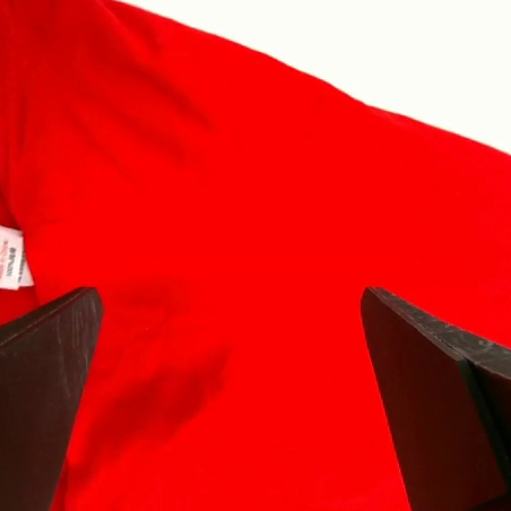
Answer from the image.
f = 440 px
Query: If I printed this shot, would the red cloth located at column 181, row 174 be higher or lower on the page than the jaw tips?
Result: higher
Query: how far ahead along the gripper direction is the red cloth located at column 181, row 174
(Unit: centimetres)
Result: 7.2 cm
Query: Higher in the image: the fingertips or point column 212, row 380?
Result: the fingertips
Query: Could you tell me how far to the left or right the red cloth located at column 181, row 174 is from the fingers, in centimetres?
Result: left 2.4 cm
